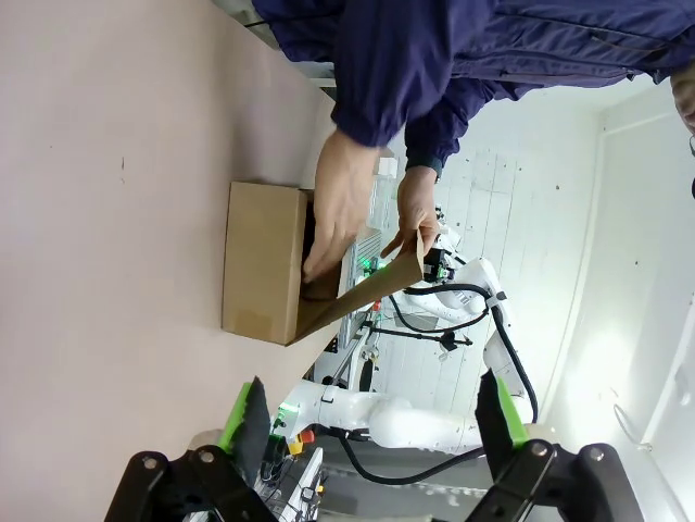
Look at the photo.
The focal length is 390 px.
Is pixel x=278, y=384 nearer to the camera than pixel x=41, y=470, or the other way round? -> pixel x=41, y=470
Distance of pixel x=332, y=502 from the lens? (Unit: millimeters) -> roughly 2949 mm
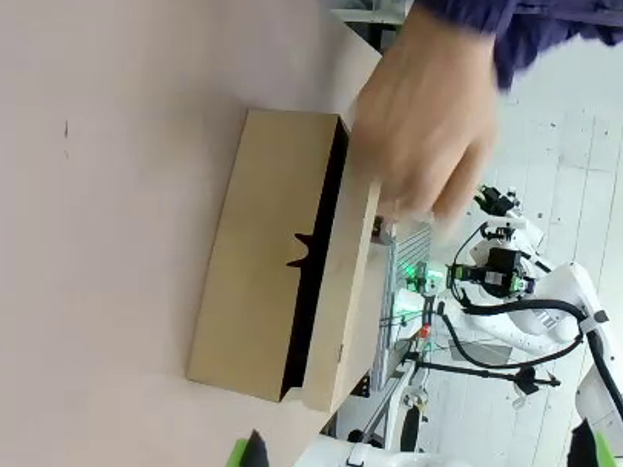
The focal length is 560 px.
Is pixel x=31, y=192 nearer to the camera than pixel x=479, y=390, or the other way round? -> pixel x=31, y=192
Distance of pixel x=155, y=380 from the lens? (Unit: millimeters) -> roughly 399 mm
